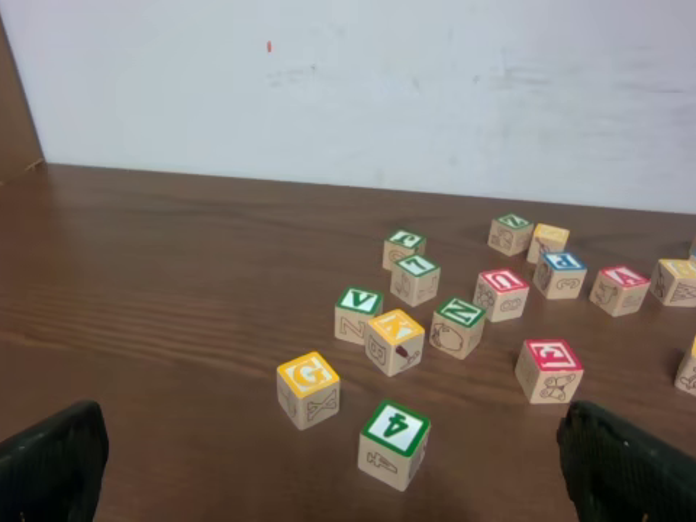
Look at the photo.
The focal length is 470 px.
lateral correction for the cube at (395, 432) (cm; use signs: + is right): 3.6
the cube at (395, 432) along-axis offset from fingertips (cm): 11.8
